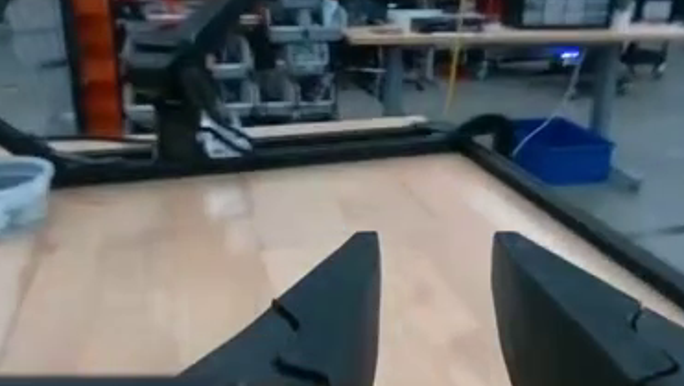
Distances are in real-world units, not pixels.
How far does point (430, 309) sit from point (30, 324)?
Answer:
297 mm
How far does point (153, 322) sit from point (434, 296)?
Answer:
215 mm
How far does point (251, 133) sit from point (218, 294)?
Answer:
429 mm
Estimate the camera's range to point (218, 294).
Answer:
489 mm
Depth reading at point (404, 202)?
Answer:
658 mm
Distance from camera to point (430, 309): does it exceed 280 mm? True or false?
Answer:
True
